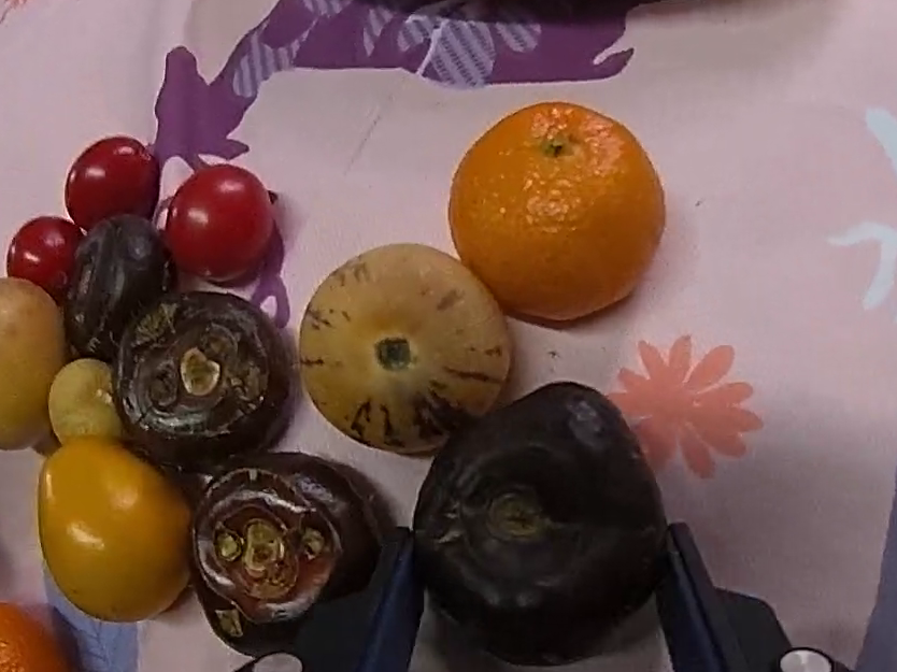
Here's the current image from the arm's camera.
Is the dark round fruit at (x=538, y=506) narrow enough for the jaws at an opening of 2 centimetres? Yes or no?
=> No
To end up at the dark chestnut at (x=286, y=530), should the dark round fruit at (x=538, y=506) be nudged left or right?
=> Left
